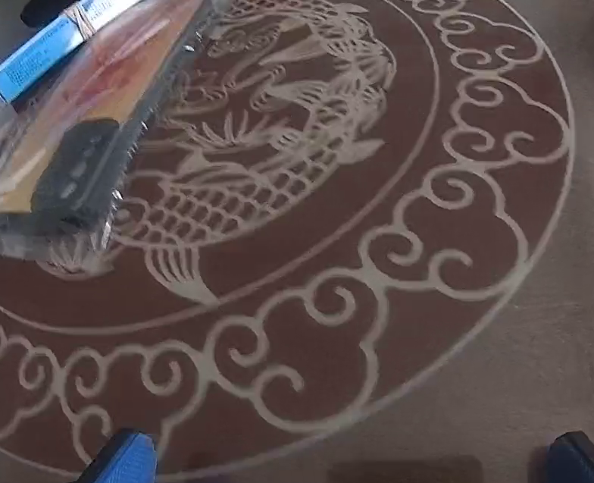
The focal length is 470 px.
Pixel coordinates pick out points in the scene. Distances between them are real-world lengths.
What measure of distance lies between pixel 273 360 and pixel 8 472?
0.359 ft

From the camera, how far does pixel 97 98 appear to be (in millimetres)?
205

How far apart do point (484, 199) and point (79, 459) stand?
0.16m

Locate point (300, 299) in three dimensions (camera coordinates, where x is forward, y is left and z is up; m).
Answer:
(0.141, -0.001, -0.017)

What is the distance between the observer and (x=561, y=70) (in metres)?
0.17

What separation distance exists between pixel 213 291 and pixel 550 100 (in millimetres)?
151

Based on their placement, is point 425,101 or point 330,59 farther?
point 330,59

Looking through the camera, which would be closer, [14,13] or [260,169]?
[260,169]

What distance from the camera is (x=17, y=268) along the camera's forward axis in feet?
0.58

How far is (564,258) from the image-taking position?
5.11 inches

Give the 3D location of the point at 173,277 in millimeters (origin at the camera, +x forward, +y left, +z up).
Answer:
(156, 42, -11)

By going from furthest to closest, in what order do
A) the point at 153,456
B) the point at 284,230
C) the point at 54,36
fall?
the point at 54,36 > the point at 284,230 > the point at 153,456

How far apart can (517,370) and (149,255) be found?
12.7 cm

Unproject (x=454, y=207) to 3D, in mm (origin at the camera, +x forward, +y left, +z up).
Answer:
(147, -51, 12)

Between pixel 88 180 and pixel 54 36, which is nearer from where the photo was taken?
pixel 88 180

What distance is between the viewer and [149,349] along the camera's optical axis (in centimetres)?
14.3

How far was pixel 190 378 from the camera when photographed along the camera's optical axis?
0.14 metres

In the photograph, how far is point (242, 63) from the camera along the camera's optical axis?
0.21 m

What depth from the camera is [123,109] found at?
0.19 m

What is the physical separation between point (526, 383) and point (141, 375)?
0.12 m

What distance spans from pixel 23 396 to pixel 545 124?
22.2 cm

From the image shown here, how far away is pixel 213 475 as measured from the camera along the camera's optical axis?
11.8 centimetres

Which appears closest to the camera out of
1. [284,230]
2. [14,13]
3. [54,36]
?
[284,230]
